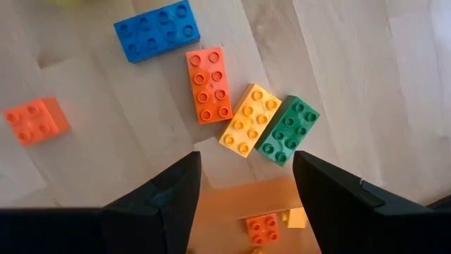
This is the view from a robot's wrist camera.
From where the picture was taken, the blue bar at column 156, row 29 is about 18.6 cm away.
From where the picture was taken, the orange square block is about 18.5 cm away.
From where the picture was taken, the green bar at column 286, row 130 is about 21.9 cm away.
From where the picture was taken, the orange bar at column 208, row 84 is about 20.0 cm away.
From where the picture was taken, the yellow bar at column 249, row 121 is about 21.1 cm away.
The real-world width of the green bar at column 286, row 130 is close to 3.5 cm.
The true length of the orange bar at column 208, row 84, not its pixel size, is 6.3 cm.
